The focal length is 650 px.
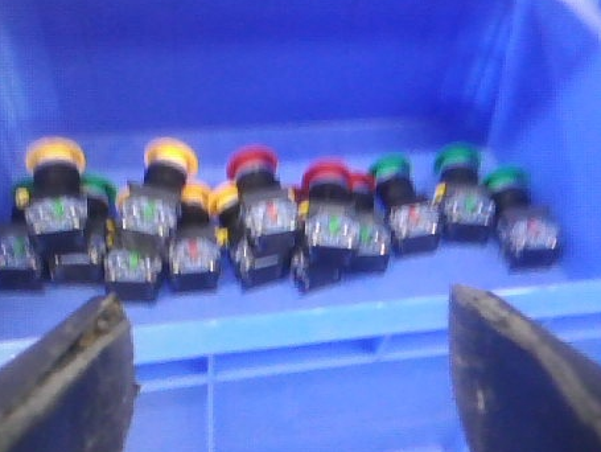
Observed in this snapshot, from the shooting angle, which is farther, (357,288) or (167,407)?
(357,288)

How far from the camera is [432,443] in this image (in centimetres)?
36.8

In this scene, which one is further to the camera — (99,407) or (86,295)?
(86,295)

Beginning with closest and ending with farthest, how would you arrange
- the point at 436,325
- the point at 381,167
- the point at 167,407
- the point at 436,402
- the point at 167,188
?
the point at 436,325 < the point at 167,407 < the point at 436,402 < the point at 167,188 < the point at 381,167

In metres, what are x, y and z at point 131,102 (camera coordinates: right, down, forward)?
(-0.138, -0.101, 0.521)

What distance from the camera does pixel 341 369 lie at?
0.936ft

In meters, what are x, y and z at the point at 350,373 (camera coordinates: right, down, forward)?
(0.022, 0.064, 0.289)

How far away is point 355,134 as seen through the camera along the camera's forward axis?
22.72 inches

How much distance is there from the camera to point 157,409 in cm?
28.2

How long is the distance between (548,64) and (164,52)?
0.947ft

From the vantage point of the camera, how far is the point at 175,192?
0.430 m

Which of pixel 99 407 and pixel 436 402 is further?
pixel 436 402

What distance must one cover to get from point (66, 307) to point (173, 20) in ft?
0.718

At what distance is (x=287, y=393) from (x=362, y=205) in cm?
21.6

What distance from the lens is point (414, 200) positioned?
48.6 centimetres

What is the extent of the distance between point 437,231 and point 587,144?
11.6 cm

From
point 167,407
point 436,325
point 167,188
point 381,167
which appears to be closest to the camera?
point 436,325

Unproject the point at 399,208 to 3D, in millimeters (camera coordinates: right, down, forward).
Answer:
(74, -13, 482)

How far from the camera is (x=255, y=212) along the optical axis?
429 mm

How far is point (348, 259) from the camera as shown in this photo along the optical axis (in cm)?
43.3

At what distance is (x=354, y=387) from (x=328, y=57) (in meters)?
0.309

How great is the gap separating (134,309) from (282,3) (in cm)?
24.8

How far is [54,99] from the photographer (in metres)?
0.505
